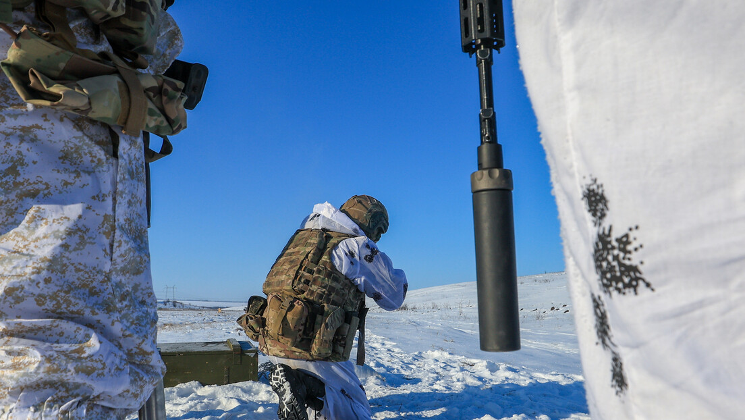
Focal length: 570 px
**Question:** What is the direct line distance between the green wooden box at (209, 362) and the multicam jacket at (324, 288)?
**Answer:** ~0.88 metres

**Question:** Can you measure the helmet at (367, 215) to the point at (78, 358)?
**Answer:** ~1.86 metres

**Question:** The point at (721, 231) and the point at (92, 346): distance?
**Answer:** ~1.27 metres

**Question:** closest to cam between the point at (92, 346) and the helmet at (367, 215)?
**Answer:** the point at (92, 346)

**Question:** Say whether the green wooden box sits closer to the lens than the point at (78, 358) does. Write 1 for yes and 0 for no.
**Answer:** 0

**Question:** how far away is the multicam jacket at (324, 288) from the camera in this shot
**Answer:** ~2.70 metres

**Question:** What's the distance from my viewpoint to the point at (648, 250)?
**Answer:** ~0.94 metres

